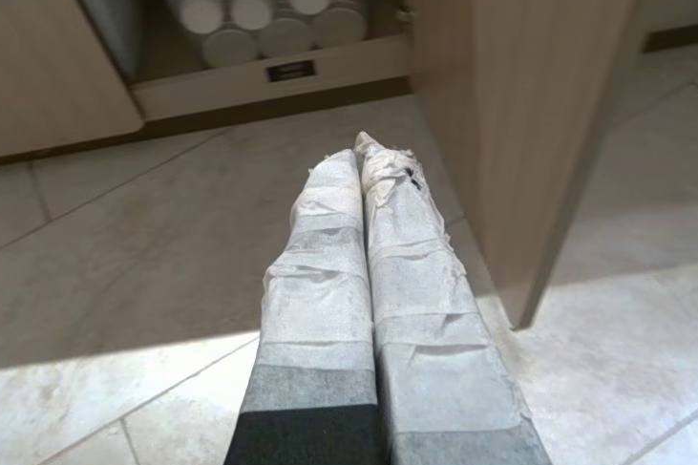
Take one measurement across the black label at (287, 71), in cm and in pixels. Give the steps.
True size ≈ 6.9 cm
Endpoints: (267, 75), (314, 66)
Apparent size = √((314 − 267)² + (75 − 66)²) = 48 px
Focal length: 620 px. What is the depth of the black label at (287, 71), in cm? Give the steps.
Distance from the camera = focal length × true size ÷ apparent size = 620 × 6.9 ÷ 48 = 89.1 cm
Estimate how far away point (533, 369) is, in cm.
69.5
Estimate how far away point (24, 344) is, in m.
0.81
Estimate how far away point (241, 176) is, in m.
0.92
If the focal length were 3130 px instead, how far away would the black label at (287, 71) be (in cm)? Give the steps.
Distance from the camera = focal length × true size ÷ apparent size = 3130 × 6.9 ÷ 48 = 449.9 cm
